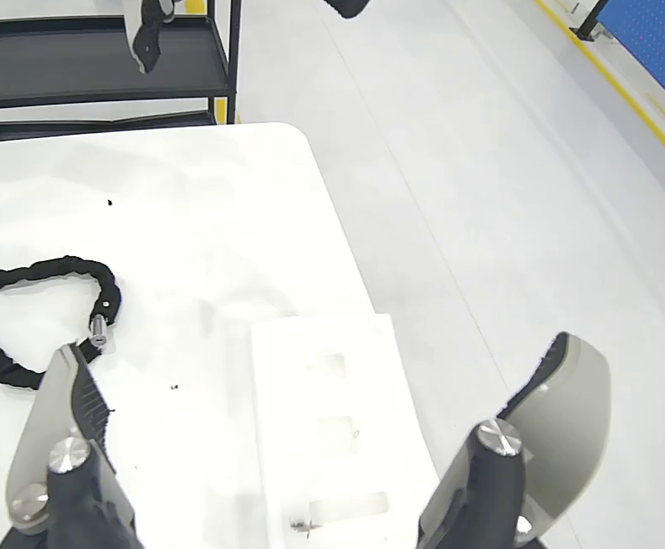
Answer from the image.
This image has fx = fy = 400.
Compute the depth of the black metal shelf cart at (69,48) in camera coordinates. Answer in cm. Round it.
108 cm or so.
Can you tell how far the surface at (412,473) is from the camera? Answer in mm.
465 mm or so.
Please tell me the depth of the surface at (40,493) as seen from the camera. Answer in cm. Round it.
7 cm from the camera.
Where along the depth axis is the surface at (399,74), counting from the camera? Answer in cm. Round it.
205 cm or so.
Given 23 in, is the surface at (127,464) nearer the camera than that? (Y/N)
Y
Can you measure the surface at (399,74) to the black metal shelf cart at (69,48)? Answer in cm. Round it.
roughly 145 cm
